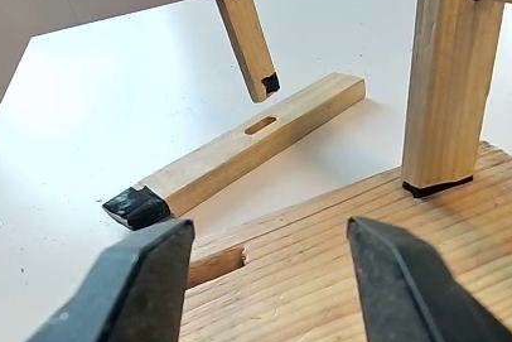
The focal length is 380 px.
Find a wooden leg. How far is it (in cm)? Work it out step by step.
Pixel: (458, 27)
Edges: (415, 33), (498, 40)
Apparent span = √((498 - 415)² + (40 - 33)²) = 83 px
Physical span ≈ 3.6 cm
Depth = focal length × physical span / apparent span = 380 × 3.6 / 83 = 16.5 cm
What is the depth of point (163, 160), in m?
0.321
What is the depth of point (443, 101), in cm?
18.1
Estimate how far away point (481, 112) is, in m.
0.189
